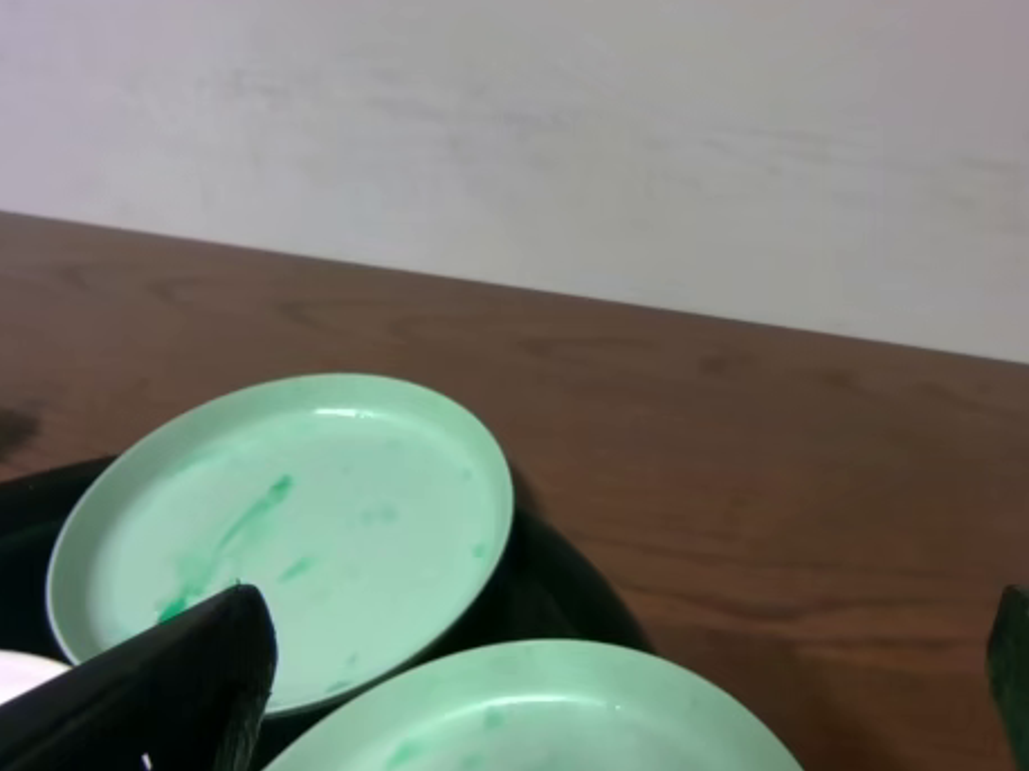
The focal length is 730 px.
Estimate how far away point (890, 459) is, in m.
0.44
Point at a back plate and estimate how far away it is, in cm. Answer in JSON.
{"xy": [288, 533], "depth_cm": 31.8}
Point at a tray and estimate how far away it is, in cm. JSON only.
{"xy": [569, 590], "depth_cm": 31.0}
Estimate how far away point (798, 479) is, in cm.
41.4
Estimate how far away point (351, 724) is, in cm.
23.9
